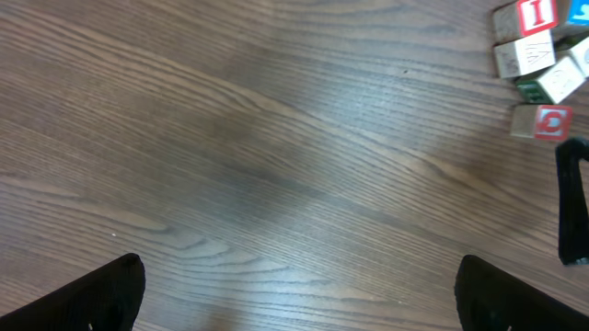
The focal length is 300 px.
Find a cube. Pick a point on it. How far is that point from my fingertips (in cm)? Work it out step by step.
Where the fingertips would meet: at (292, 272), depth: about 9.5 cm
Cube: at (540, 122), depth: about 26.6 cm
Forward = object depth - fingertip depth = 26.6 - 9.5 = 17.1 cm
Right of the fingertips: about 22.1 cm
Down from the fingertips: about -7.3 cm
Straight-line distance = sqrt(forward^2 + right^2 + down^2) = sqrt(17.1^2 + 22.1^2 + (-7.3)^2) = 28.9 cm
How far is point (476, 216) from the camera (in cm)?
31.3
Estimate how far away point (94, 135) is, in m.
0.295
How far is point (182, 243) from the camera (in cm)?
31.8
